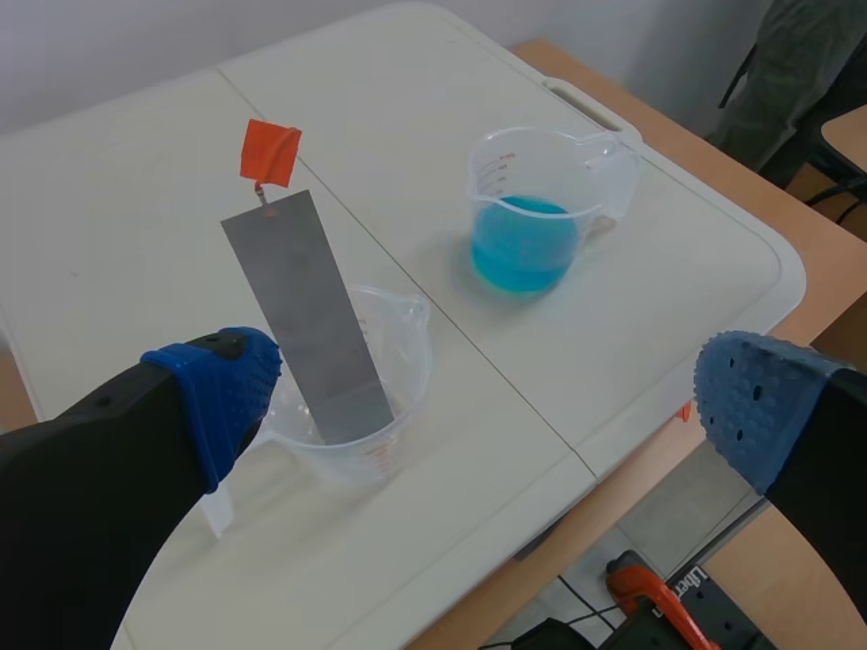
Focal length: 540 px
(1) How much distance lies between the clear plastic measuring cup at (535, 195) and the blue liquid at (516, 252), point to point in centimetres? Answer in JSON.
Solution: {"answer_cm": 7.9}
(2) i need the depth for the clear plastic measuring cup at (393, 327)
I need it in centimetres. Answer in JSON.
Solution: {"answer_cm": 28.6}
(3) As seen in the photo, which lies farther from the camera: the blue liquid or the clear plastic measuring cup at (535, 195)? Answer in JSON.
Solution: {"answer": "clear plastic measuring cup"}
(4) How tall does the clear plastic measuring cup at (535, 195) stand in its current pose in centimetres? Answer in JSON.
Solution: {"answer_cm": 8.3}
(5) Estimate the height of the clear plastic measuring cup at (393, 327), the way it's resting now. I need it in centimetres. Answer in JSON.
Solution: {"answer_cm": 8.5}
